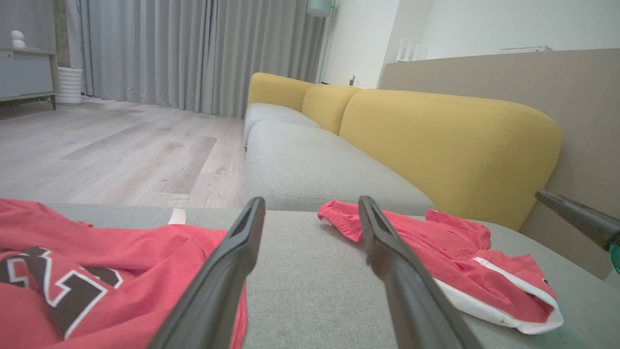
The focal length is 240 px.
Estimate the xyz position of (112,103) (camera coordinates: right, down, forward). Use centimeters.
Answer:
(-233.6, -96.3, 270.5)

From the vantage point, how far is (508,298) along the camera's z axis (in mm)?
256

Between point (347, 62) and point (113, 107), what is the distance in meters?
2.621

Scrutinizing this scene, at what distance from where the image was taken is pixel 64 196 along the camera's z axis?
3.016ft

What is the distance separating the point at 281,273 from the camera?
0.263m

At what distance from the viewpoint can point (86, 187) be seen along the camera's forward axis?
101.2cm

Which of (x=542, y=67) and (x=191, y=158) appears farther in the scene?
(x=191, y=158)

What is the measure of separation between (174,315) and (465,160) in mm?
835

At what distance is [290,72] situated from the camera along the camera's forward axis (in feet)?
11.061

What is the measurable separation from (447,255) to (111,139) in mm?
2109

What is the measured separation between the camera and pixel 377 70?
1.833 meters

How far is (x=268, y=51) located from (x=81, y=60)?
7.364ft

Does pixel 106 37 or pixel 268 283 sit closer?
pixel 268 283

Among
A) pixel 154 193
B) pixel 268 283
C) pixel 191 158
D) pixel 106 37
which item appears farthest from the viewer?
pixel 106 37

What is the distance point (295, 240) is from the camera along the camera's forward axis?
0.332 meters

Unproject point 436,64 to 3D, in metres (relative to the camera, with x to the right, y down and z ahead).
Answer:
(0.687, -0.659, 1.270)

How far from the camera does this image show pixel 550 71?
2.505ft

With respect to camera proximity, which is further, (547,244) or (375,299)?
(547,244)

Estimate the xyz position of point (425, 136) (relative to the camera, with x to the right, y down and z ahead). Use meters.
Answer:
(0.427, -0.183, 0.880)

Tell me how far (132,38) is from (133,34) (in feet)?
0.165

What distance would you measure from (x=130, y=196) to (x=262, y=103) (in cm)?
191.6

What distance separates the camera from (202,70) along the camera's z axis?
3.107 meters

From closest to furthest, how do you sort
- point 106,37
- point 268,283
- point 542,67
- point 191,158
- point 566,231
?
point 268,283, point 566,231, point 542,67, point 191,158, point 106,37
